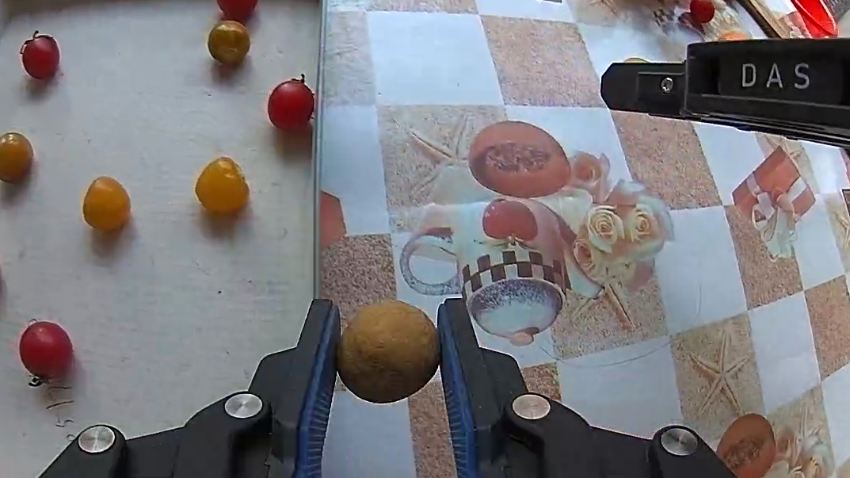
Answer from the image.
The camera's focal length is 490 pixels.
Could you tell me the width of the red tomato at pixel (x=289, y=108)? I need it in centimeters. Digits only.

2.1

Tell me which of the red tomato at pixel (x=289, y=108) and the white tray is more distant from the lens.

red tomato

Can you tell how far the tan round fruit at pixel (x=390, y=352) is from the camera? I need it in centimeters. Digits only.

10.6

